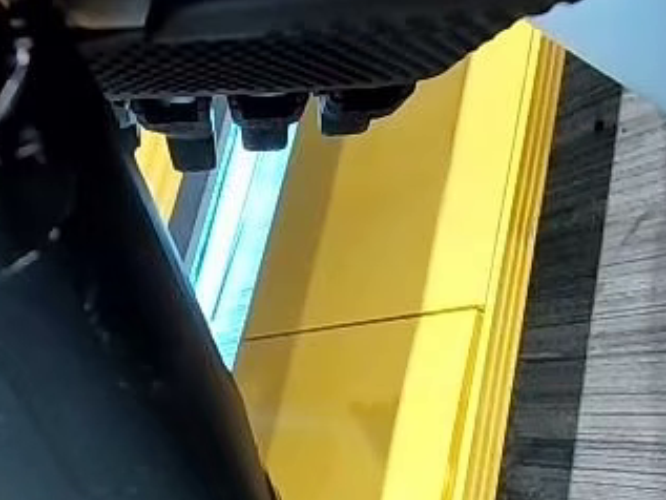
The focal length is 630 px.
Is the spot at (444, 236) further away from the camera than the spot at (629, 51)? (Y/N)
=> Y
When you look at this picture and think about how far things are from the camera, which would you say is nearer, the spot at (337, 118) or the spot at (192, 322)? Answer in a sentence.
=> The spot at (192, 322) is the nearer one.
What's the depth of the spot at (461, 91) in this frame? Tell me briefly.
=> 31.2 in.
